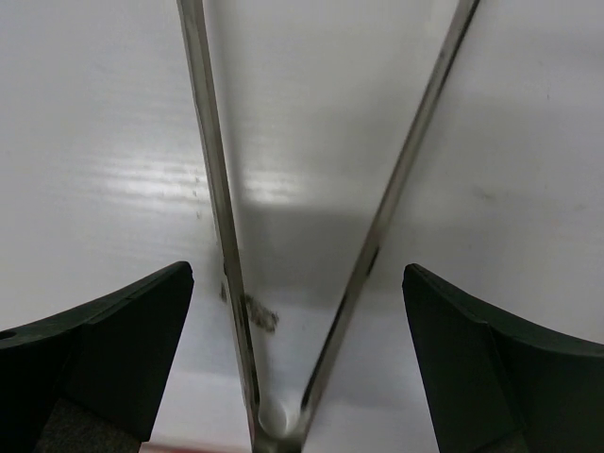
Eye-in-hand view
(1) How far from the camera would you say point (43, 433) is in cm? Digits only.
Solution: 7.1
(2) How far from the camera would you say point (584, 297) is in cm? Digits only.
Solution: 16.3
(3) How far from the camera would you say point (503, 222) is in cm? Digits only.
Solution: 16.0
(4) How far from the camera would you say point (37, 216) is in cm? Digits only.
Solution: 16.5
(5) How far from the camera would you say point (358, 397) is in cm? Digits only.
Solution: 17.2
